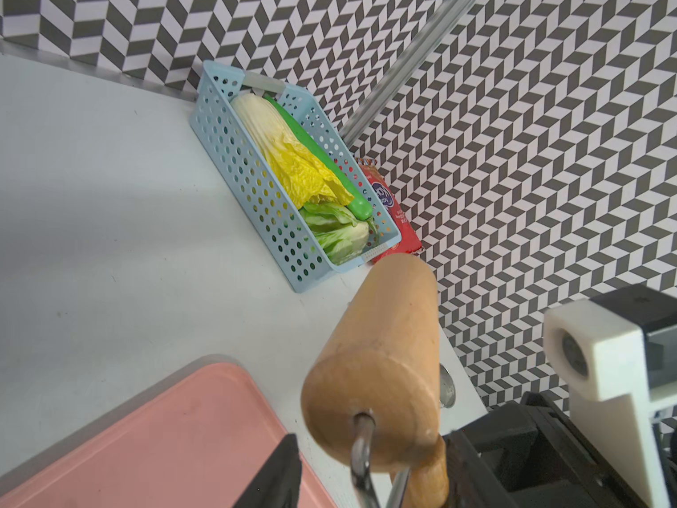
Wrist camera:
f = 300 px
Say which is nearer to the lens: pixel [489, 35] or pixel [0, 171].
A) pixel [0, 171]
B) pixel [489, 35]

A)

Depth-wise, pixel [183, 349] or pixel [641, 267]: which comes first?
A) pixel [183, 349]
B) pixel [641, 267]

A)

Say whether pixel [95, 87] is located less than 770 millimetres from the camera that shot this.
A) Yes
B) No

A)

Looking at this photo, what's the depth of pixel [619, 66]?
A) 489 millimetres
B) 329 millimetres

A)

